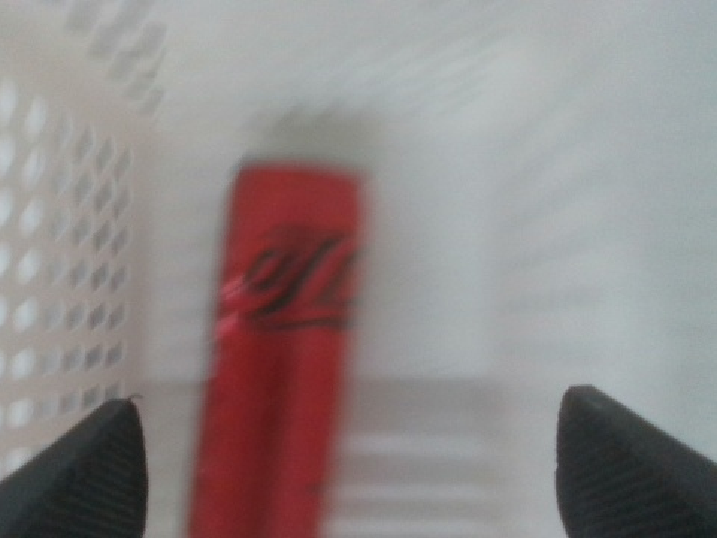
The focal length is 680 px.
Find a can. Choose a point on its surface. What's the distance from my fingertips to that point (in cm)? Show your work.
Where the fingertips would meet: pixel (351, 446), depth ≈ 11.9 cm
Can: pixel (284, 344), depth ≈ 22.8 cm
Forward = object depth − fingertip depth = 22.8 − 11.9 = 10.9 cm
Right of the fingertips ≈ -1.9 cm
Down from the fingertips ≈ -0.6 cm
Straight-line distance = √(forward² + right² + down²) = √(10.9² + (-1.9)² + (-0.6)²) = 11.1 cm
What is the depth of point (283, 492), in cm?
22.3
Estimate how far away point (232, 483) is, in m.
0.227
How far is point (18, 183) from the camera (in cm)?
19.5
